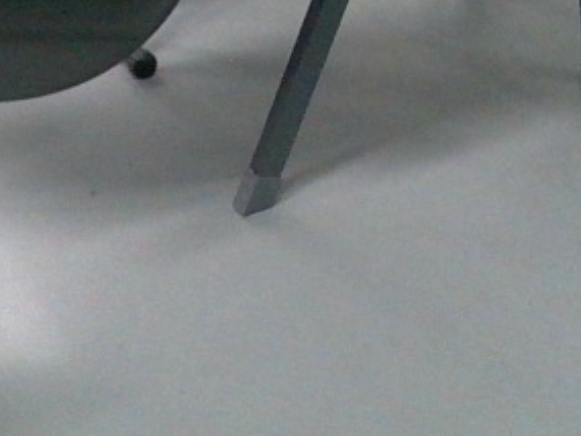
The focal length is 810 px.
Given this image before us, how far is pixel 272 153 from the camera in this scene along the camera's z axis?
1.023m

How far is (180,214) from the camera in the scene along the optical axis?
3.436ft

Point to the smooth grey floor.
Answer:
(374,408)

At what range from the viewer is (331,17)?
933 millimetres

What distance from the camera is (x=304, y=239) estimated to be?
1026 millimetres

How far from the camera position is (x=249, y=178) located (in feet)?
3.434
